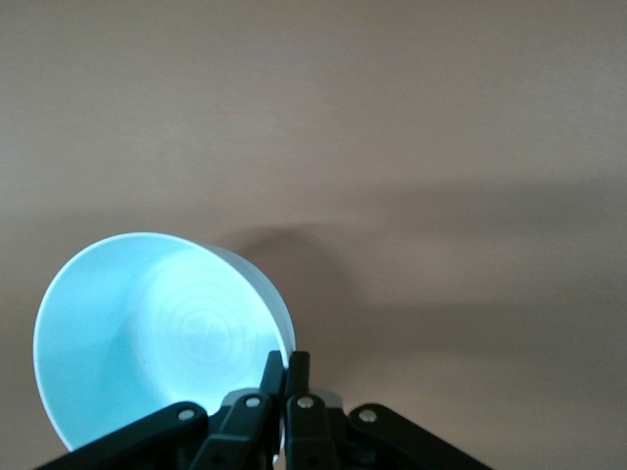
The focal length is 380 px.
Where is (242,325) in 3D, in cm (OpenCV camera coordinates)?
(-3.7, 4.5, 19.2)

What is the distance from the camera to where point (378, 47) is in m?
0.21

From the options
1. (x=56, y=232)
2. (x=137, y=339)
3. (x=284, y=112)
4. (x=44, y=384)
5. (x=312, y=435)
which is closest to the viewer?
(x=312, y=435)

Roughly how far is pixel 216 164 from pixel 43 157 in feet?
0.39

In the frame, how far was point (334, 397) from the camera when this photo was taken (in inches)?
5.46

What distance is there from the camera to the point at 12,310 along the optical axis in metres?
0.27

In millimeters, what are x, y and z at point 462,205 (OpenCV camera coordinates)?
(85, -18, 219)

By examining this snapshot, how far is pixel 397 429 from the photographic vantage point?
0.10 meters

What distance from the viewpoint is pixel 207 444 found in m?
0.09

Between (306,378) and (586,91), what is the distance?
20.6cm

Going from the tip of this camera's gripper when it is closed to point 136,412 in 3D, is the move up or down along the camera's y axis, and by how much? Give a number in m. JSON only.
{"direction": "down", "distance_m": 0.027}

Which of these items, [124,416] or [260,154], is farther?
[260,154]

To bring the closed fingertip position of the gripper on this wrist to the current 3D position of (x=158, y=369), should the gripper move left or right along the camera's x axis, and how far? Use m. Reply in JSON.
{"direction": "left", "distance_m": 0.071}

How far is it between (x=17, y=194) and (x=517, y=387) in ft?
1.15

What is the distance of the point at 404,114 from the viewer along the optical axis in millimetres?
214

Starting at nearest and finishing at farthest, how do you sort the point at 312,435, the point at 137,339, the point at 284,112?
1. the point at 312,435
2. the point at 137,339
3. the point at 284,112

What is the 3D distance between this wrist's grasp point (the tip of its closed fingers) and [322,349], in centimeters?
8.4

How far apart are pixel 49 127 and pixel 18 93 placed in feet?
0.09

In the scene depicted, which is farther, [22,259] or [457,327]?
[22,259]

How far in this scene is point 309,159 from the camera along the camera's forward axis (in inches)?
8.88

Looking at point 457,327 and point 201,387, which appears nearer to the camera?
point 201,387

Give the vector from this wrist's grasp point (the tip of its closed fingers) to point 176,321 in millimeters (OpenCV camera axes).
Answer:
(-61, -16, 32)

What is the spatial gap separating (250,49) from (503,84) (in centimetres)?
14.3

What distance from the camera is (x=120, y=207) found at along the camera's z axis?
0.25 meters

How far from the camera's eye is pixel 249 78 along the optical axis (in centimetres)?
22.1

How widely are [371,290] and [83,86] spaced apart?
8.66 inches

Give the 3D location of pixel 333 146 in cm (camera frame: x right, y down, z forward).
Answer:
(1.0, -5.3, 22.2)
